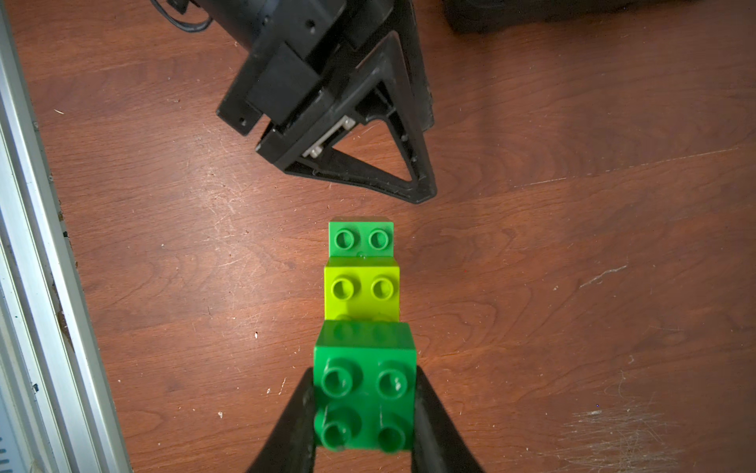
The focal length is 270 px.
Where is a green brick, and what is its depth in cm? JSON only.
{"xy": [355, 239], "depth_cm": 10.8}
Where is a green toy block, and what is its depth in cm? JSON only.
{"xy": [366, 355], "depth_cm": 8.2}
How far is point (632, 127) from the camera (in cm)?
26.2
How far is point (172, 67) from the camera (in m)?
0.239
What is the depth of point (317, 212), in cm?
25.9
